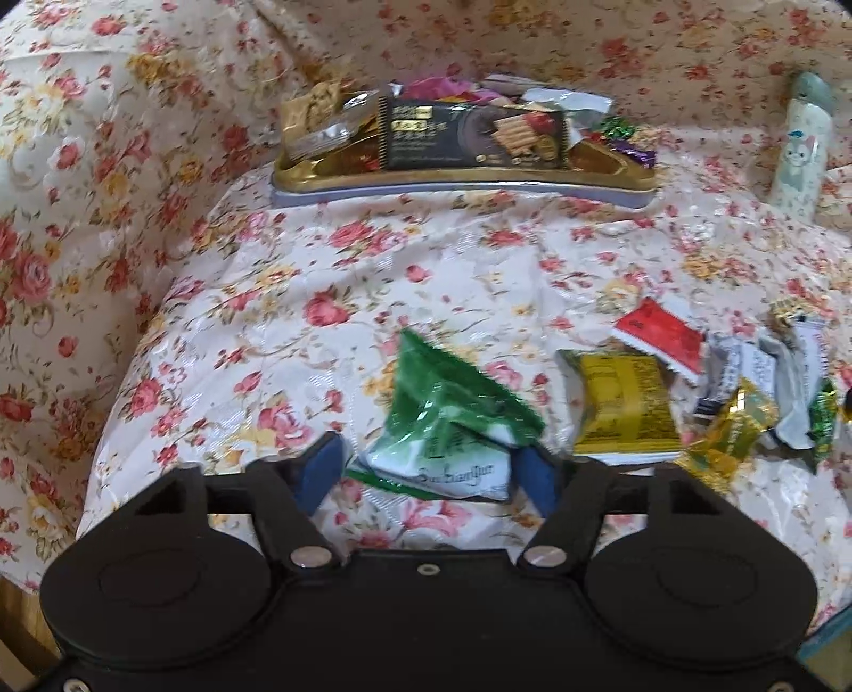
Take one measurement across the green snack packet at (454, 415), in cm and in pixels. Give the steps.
Real size ~ 4.8 cm
Opposite edges: (418, 489), (477, 370)
Apparent size = sqrt((477 - 418)**2 + (489 - 370)**2) = 133 px
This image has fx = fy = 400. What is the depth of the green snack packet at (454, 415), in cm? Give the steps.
Depth = focal length * real size / apparent size = 400 * 4.8 / 133 = 14.4 cm
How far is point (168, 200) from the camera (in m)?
0.233
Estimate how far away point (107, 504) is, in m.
0.133
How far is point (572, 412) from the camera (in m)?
0.170
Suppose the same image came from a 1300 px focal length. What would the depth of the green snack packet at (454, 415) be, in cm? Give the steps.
Depth = focal length * real size / apparent size = 1300 * 4.8 / 133 = 46.9 cm
